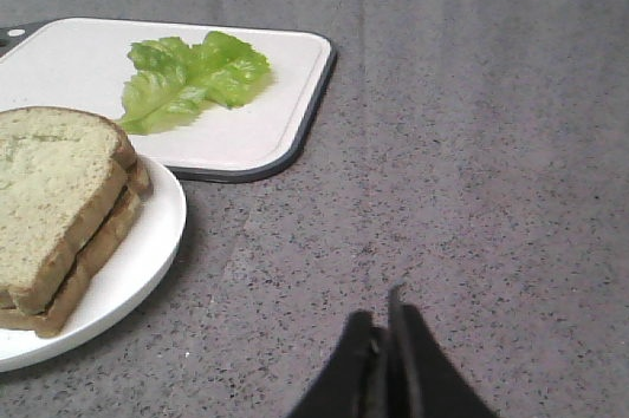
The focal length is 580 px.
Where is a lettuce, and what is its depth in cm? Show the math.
Position in the image: (180, 78)
Opposite edges: (123, 91), (270, 67)
Size in the image = √((270 - 123)² + (91 - 67)²) = 149 px
True size ≈ 12.1 cm
Depth = focal length × true size / size in the image = 580 × 12.1 / 149 = 47.1 cm
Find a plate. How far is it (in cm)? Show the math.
Position in the image: (140, 261)
Opposite edges: (31, 364), (179, 184)
Size in the image = √((179 - 31)² + (364 - 184)²) = 233 px
True size ≈ 13.3 cm
Depth = focal length × true size / size in the image = 580 × 13.3 / 233 = 33.1 cm
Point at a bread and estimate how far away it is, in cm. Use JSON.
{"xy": [69, 163], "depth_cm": 34.0}
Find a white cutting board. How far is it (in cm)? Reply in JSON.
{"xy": [72, 63], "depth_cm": 54.7}
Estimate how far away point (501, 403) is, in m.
0.288
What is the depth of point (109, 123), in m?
0.378
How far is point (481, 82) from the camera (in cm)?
54.0
